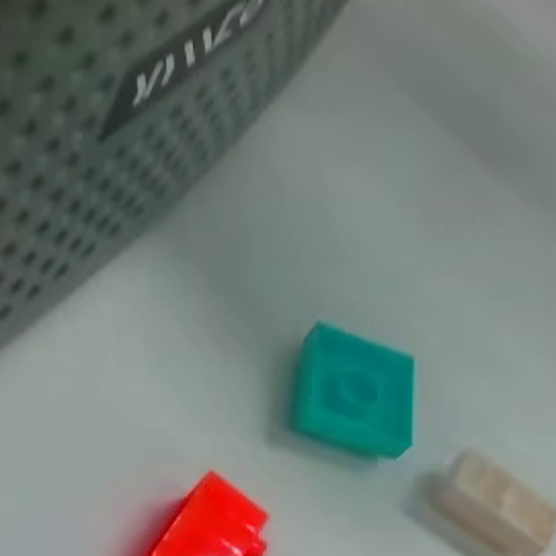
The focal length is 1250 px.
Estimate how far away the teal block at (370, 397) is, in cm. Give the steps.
Real size ≈ 3.4 cm
Edges: (298, 373), (413, 412)
Size in pixels = √((413 − 298)² + (412 − 373)²) = 121 px
Depth = focal length × real size ÷ size in pixels = 1250 × 3.4 ÷ 121 = 35.1 cm
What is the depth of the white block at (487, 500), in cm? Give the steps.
Real size ≈ 3.3 cm
Edges: (447, 474), (548, 541)
Size in pixels = √((548 − 447)² + (541 − 474)²) = 121 px
Depth = focal length × real size ÷ size in pixels = 1250 × 3.3 ÷ 121 = 34.1 cm
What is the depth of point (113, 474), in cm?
31.4
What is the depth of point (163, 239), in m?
0.358
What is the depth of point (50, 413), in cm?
31.6
